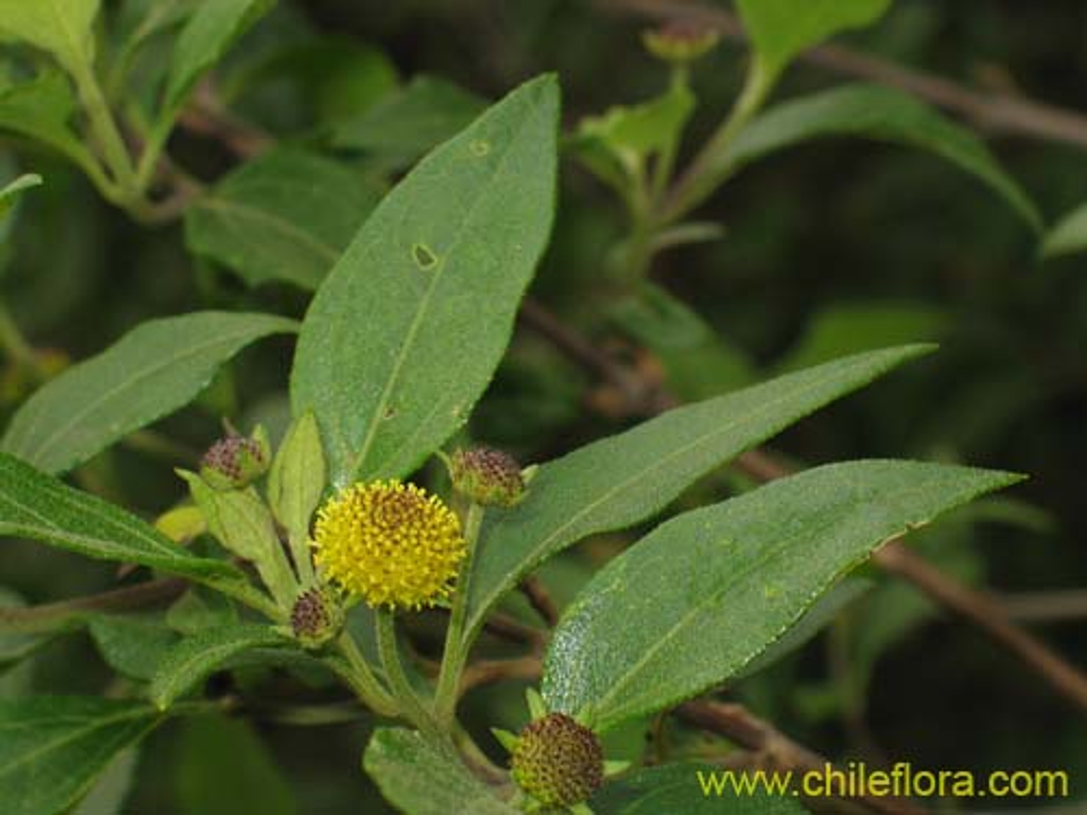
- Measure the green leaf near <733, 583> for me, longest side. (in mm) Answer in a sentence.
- The span of the green leaf near <733, 583> along its longest direction is 37 mm.
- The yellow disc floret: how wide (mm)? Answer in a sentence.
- The yellow disc floret is approximately 11 mm in width.
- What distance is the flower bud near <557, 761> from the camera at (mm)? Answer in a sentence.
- In this image, the depth of the flower bud near <557, 761> is roughly 187 mm.
